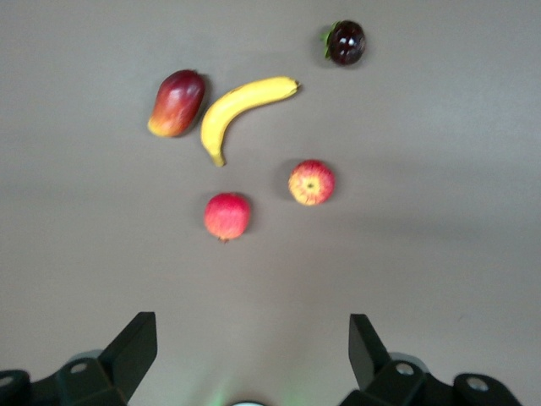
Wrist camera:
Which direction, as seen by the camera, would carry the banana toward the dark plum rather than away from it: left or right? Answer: Right
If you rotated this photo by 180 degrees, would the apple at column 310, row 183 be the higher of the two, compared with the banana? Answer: Yes
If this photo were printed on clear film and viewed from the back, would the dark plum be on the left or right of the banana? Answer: Left
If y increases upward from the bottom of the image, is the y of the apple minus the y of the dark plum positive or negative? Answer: Negative
